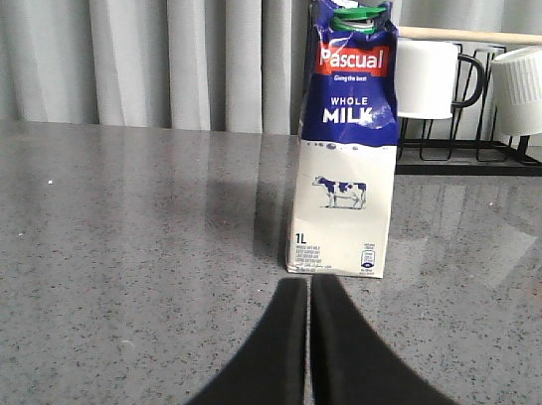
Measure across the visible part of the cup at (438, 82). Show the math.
Actual span ~ 8.8 cm
Endpoints: (436, 118), (441, 42)
Apparent span = sqrt((441 - 436)**2 + (118 - 42)**2) = 76 px
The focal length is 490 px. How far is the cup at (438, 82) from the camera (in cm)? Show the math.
Distance = focal length * actual span / apparent span = 490 * 8.8 / 76 = 56.7 cm
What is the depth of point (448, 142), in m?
0.753
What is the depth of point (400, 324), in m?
0.328
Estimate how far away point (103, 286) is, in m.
0.338
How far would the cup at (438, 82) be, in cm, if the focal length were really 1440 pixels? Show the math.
Distance = focal length * actual span / apparent span = 1440 * 8.8 / 76 = 166.7 cm
